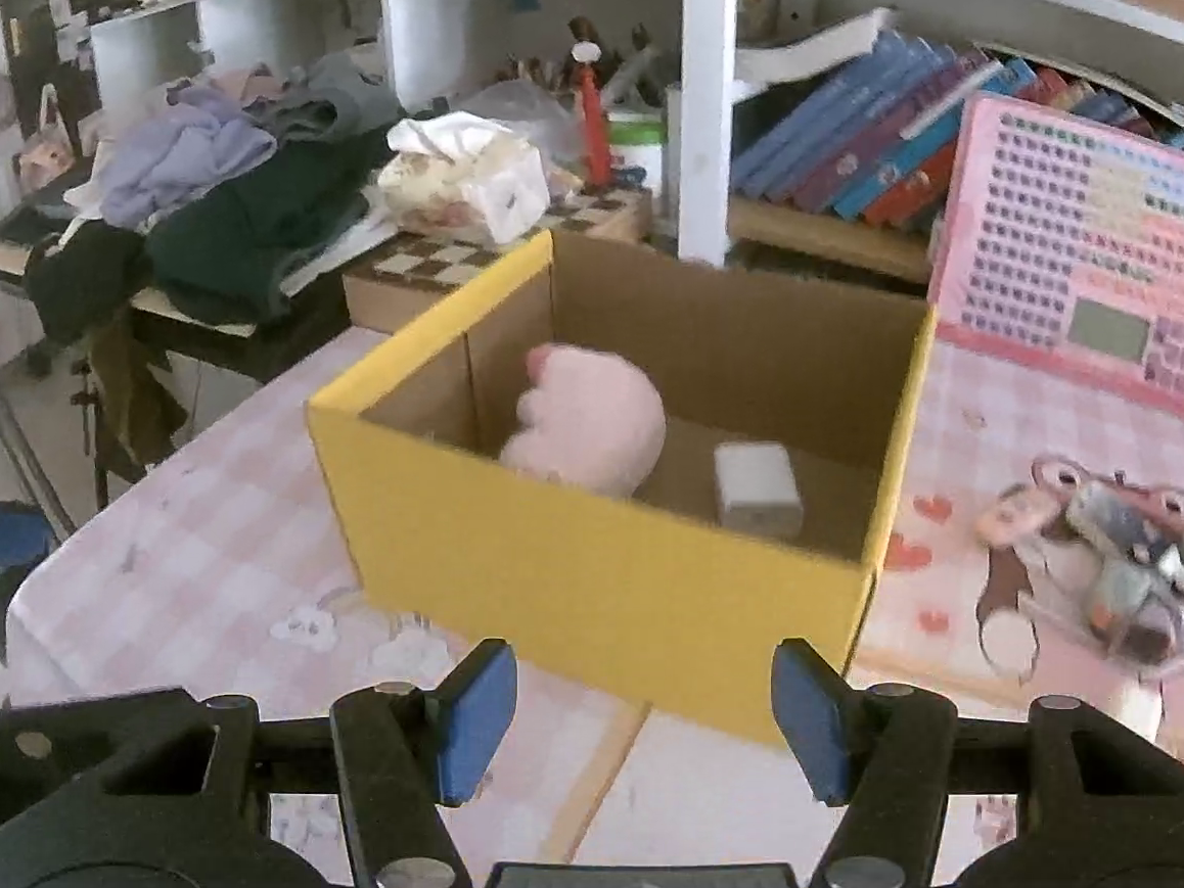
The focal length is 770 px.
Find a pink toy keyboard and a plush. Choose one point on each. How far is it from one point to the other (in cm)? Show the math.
Pink toy keyboard: at (1099, 256), depth ~ 52.2 cm
Plush: at (593, 418), depth ~ 38.6 cm
Gap across the image ~ 42.4 cm
Depth gap = 52.2 - 38.6 = 13.6 cm
Distance = sqrt(gap across the image**2 + depth gap**2) = sqrt(42.4**2 + 13.6**2) = 44.5 cm
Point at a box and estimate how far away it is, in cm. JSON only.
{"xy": [633, 598], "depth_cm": 28.4}
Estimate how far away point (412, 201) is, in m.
0.579
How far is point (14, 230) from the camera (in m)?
0.859
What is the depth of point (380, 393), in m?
0.342
